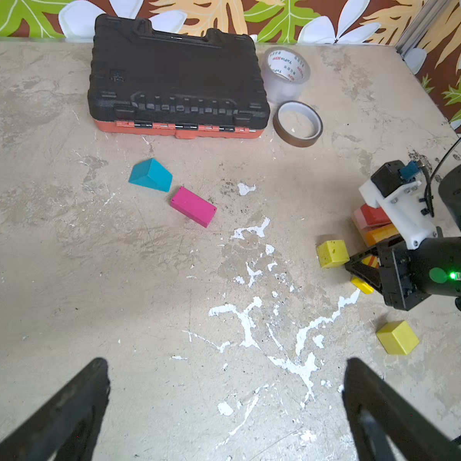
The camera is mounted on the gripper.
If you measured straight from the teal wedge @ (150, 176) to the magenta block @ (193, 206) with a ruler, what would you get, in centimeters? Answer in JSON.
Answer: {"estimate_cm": 6.9}
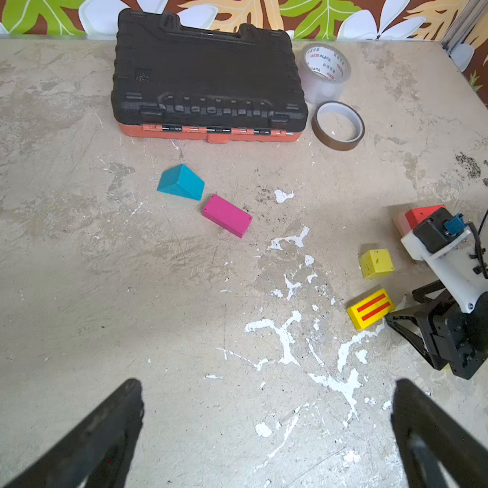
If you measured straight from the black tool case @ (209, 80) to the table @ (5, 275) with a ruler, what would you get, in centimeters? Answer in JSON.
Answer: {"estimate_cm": 32.5}
